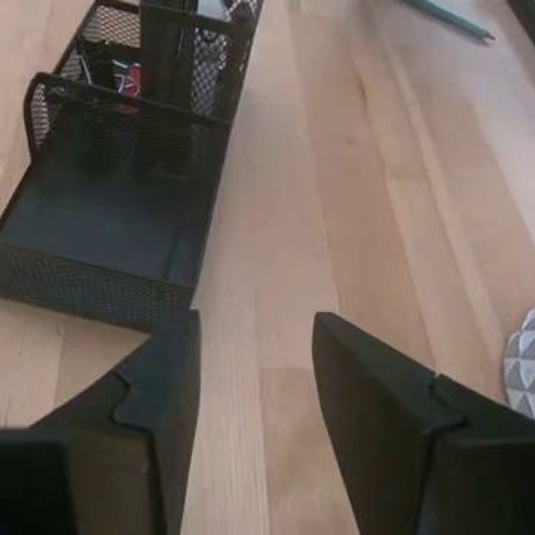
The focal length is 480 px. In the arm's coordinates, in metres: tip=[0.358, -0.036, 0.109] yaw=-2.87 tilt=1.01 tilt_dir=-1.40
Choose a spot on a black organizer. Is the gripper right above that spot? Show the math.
Black organizer: at (95, 223)
Spot straight below the gripper: (192, 472)
Error right in the image ~ -0.056 m
Error up in the image ~ 0.120 m
Image right, in the arm's axes = (cos(yaw), sin(yaw)) = (cos(-2.87), sin(-2.87)) = (-0.963, -0.268)
Image up, in the arm's axes = (-sin(yaw), cos(yaw)) = (0.268, -0.963)
Move = error right * image right + error up * image up = -0.056 * (-0.963, -0.268) + 0.120 * (0.268, -0.963) = (0.086, -0.101) m
New position = tip + move = (0.358, -0.036) + (0.086, -0.101) = (0.444, -0.137) m
Distance to move = sqrt(0.086**2 + (-0.101)**2) = 0.133 m
Lined up (within 0.02 m)? 0.133 >= 0.02, so no
